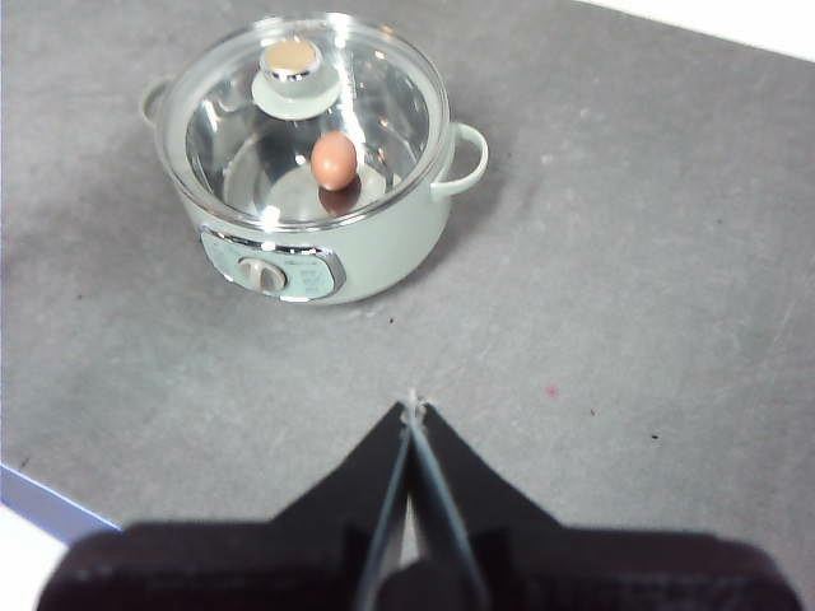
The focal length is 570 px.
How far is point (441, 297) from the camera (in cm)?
54.3
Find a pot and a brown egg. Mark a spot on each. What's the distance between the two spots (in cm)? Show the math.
Pot: pixel (238, 121), depth ≈ 52.9 cm
Brown egg: pixel (333, 155), depth ≈ 52.0 cm
Offset across the image ≈ 9.4 cm
Depth offset = 52.9 - 52.0 = 0.9 cm
Total distance = √(offset across the image² + depth offset²) = √(9.4² + 0.9²) = 9.4 cm
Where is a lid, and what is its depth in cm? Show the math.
Location: (326, 73)
Edge pixels: (158, 122), (447, 122)
Span in pixels = 447 - 158 = 289 px
Real span ≈ 23.7 cm
Distance = focal length × real span / span in pixels = 570 × 23.7 / 289 = 46.7 cm
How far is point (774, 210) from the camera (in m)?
0.578
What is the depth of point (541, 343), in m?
0.519
